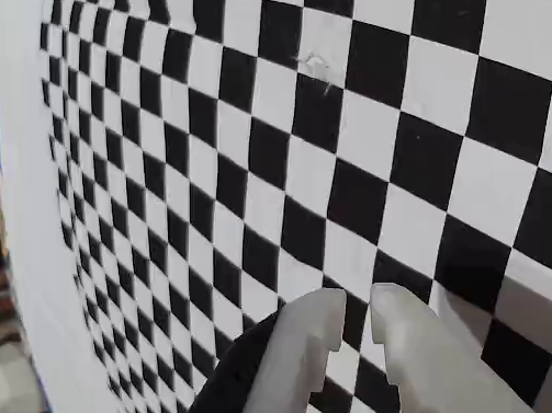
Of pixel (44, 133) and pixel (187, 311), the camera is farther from pixel (44, 133).
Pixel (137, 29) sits 254 mm from the camera.
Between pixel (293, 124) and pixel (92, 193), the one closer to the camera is pixel (293, 124).
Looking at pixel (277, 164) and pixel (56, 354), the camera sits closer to pixel (277, 164).
